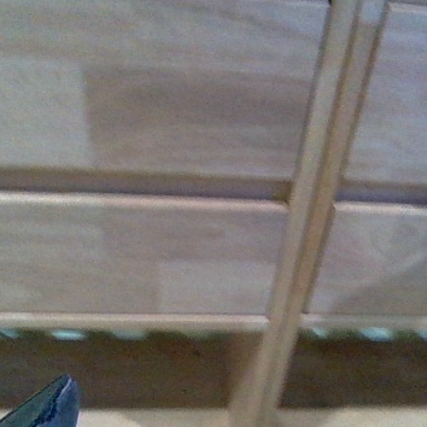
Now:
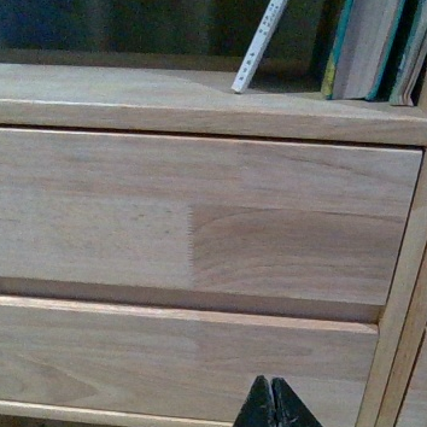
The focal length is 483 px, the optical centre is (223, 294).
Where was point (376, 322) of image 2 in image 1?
[286, 199]
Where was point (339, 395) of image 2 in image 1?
[252, 277]
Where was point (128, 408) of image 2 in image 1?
[35, 308]
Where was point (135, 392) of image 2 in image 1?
[41, 290]
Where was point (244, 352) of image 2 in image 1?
[153, 238]
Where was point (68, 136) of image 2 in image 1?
out of view
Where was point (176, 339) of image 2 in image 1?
[80, 227]
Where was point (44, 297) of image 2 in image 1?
out of view
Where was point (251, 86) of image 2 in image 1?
out of view
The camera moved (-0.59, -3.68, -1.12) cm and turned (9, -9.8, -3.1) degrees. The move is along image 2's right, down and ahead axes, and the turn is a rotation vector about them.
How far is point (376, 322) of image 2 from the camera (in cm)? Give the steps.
In image 1: (286, 199)
Lens distortion: small
Corrected for the turn = (286, 199) rotated by (-9, 9.8, 3.1) degrees = (374, 280)
Parallax in y = 280 − 322 = -42 px
Pixels from centre = 280 − 294 = -14 px
Depth = (focal length × move down − pixels from centre × move ahead) ÷ parallax = (483 × (-3.68) − (-14) × (-1.12)) ÷ (-42) = (-1777.44 − 15.68) ÷ (-42) = -1793.12 ÷ (-42) = 42.7 cm
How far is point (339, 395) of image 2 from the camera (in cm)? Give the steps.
In image 1: (252, 277)
Lens distortion: small
Corrected for the turn = (252, 277) rotated by (-9, 9.8, 3.1) degrees = (336, 358)
Parallax in y = 358 − 395 = -37 px
Pixels from centre = 358 − 294 = 64 px
Depth = (focal length × move down − pixels from centre × move ahead) ÷ parallax = (483 × (-3.68) − 64 × (-1.12)) ÷ (-37) = (-1777.44 − (-71.68)) ÷ (-37) = -1705.76 ÷ (-37) = 46.1 cm
